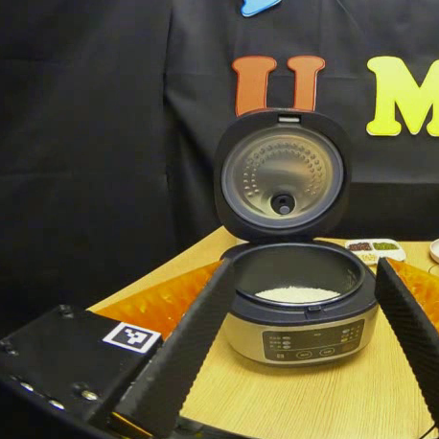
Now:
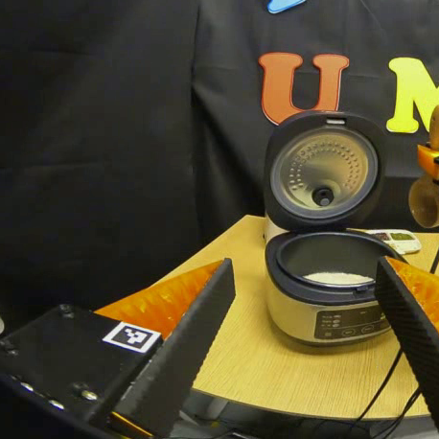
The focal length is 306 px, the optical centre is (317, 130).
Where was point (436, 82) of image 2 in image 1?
[418, 81]
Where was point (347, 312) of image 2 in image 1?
[298, 334]
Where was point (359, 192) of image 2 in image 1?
[325, 198]
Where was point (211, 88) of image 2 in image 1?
[183, 95]
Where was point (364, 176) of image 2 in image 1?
[329, 181]
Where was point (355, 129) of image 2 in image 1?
[312, 128]
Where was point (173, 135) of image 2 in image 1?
[147, 143]
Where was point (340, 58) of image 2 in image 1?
[316, 60]
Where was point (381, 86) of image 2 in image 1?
[359, 88]
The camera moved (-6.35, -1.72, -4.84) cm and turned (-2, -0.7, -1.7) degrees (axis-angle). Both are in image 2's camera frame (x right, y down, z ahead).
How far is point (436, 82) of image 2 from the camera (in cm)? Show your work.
In image 1: (418, 81)
Lens distortion: too large to triangulate
Estimated depth ≈ 97.4 cm
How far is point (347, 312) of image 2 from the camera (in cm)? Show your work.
In image 1: (298, 334)
Lens distortion: too large to triangulate
Estimated depth ≈ 32.3 cm
